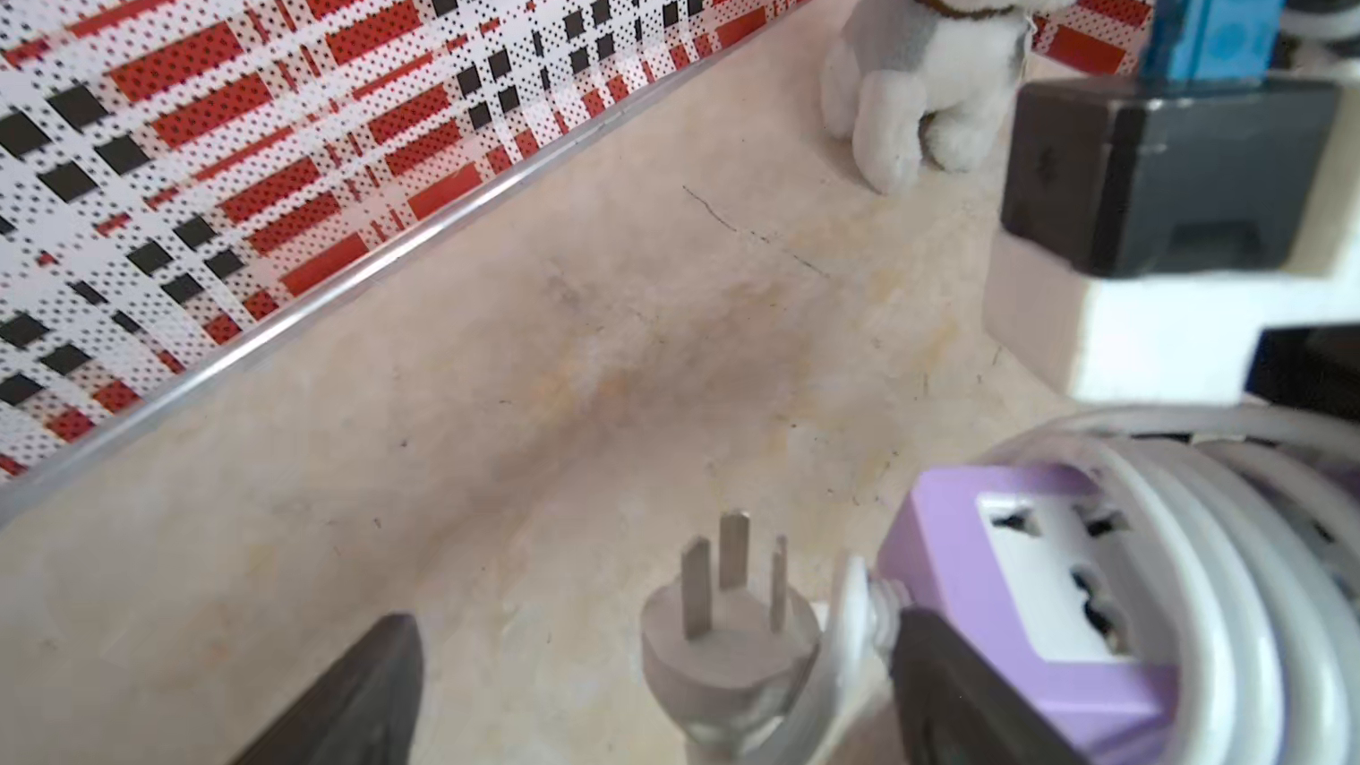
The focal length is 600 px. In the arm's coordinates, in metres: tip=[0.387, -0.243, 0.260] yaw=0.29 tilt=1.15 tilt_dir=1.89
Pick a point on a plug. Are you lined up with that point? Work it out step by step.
Plug: at (731, 645)
Spot straight below the gripper: (661, 668)
Offset right in the picture ~ 0.014 m
Offset up in the picture ~ 0.003 m
Picture right, in the arm's axes = (cos(yaw), sin(yaw)) = (cos(0.29), sin(0.29)) = (0.958, 0.286)
Picture up, in the arm's axes = (-sin(yaw), cos(yaw)) = (-0.286, 0.958)
Move = offset right * picture right + offset up * picture up = 0.014 * (0.958, 0.286) + 0.003 * (-0.286, 0.958) = (0.013, 0.007) m
New position = tip + move = (0.387, -0.243) + (0.013, 0.007) = (0.400, -0.236) m
Length of the move = sqrt(0.013**2 + 0.007**2) = 0.015 m
Lined up (within 0.02 m)? 0.015 < 0.02, so yes
